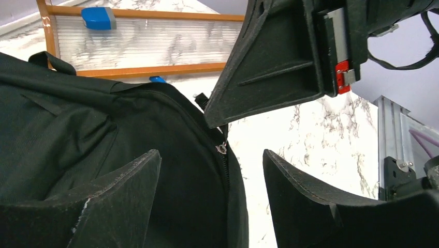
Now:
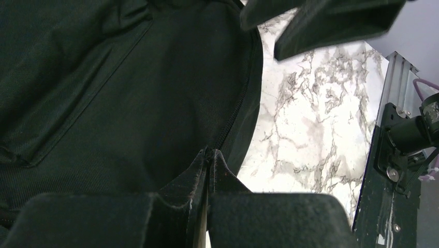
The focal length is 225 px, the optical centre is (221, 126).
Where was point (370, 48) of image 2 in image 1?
[356, 97]
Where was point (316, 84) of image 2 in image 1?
[307, 155]
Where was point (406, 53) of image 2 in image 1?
[394, 97]
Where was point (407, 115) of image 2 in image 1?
[409, 168]
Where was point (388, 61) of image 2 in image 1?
[376, 107]
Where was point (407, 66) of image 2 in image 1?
[397, 108]
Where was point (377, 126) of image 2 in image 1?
[380, 188]
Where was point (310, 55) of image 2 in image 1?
[296, 120]
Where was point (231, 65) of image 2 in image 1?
[207, 180]
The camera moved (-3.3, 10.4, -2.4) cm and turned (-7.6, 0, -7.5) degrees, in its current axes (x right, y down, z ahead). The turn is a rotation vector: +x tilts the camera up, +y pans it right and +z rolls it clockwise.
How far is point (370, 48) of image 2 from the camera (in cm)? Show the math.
In image 1: (356, 97)
Lens distortion: small
Corrected for the turn = (356, 97) rotated by (7.6, 0, 7.5) degrees = (364, 85)
Disparity in y = 85 − 48 = 37 px
Pixels from centre = 85 − 126 = -41 px
Depth = (focal length × move down − pixels from centre × move ahead) / disparity = (225 × 10.4 − (-41) × (-2.4)) / 37 = (2340 − 98.4) / 37 = 2241.6 / 37 = 60.6 cm
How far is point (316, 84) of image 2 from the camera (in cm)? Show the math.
In image 1: (307, 155)
Lens distortion: small
Corrected for the turn = (307, 155) rotated by (7.6, 0, 7.5) degrees = (303, 136)
Disparity in y = 136 − 84 = 52 px
Pixels from centre = 136 − 126 = 10 px
Depth = (focal length × move down − pixels from centre × move ahead) / disparity = (225 × 10.4 − 10 × (-2.4)) / 52 = (2340 − (-24)) / 52 = 2364 / 52 = 45.5 cm
